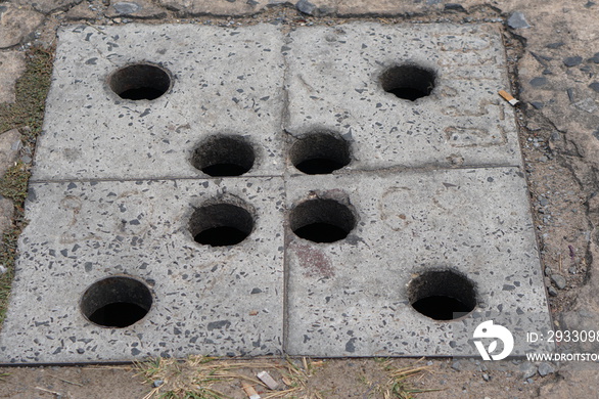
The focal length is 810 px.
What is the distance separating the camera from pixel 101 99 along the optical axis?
336 centimetres

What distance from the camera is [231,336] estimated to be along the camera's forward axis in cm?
264

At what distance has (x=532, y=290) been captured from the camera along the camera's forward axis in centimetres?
273

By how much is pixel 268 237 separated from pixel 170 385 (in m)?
0.63

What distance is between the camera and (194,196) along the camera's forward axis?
2.99 meters

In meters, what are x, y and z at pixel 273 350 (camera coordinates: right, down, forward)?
(-0.08, 0.49, 2.60)

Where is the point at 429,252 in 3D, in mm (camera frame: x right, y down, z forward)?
(456, 184, 2831)

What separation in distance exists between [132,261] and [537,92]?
1.80m

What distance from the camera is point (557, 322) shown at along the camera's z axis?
2.68m

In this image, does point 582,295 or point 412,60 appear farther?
point 412,60

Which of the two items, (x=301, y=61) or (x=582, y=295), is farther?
(x=301, y=61)

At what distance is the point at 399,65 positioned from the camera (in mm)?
3472

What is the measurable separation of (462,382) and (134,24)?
2209 millimetres

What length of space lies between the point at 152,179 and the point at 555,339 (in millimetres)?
1548

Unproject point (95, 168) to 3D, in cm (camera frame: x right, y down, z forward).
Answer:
(-79, -12, 312)

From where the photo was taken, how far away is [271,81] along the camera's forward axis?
3400 mm

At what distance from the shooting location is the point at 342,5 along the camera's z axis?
3.79 m

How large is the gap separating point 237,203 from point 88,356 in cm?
77

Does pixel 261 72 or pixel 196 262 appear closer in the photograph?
pixel 196 262

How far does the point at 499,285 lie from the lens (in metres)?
2.74

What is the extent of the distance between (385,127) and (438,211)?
0.45 metres
